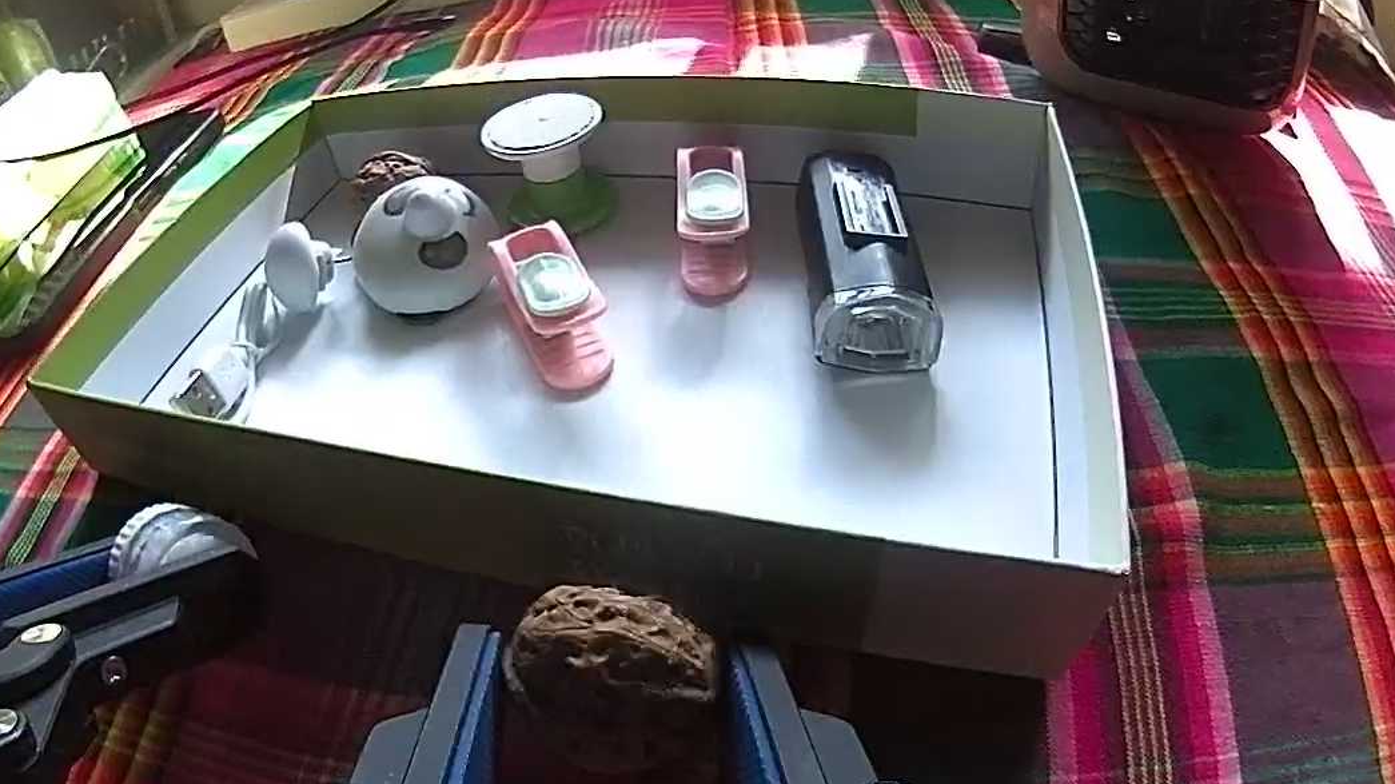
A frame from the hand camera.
> Using the walnut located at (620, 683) as the origin, is the box located at (945, 514) up or down along the image's vertical axis?
[A] up
[B] down
A
> Compared with the box located at (945, 514), is the walnut further right or left in the photo?
[A] right
[B] left
B
> Is the walnut thinner than 4.8 centimeters in width?
[A] Yes
[B] No
A
